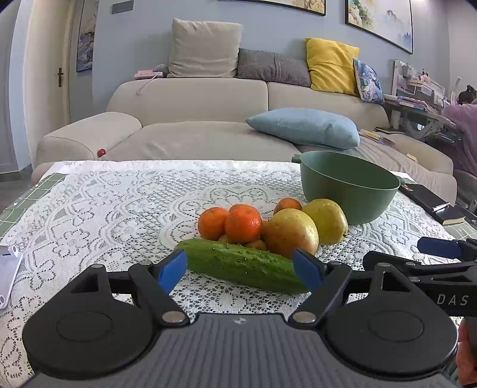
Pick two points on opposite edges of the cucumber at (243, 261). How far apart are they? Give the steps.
Physical size: about 4.0 cm
Edges: (238, 283), (247, 247)
Size in pixels = sqrt((247 - 238)^2 + (283 - 247)^2) = 37 px
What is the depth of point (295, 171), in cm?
56.1
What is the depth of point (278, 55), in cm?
125.2
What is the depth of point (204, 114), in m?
1.212
